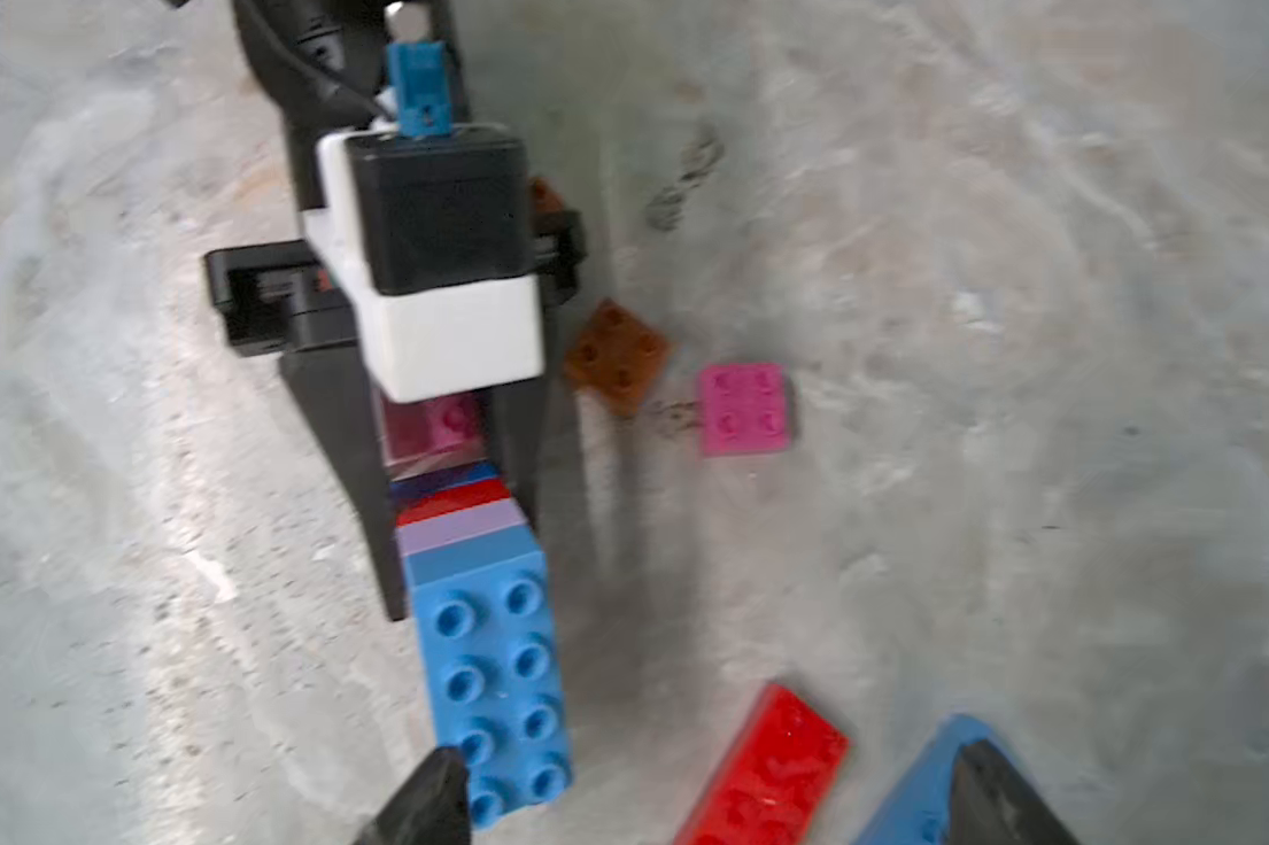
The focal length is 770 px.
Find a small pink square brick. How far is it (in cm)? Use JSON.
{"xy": [739, 392], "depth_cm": 29.2}
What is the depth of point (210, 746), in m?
0.257
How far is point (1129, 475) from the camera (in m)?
0.323
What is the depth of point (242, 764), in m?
0.257
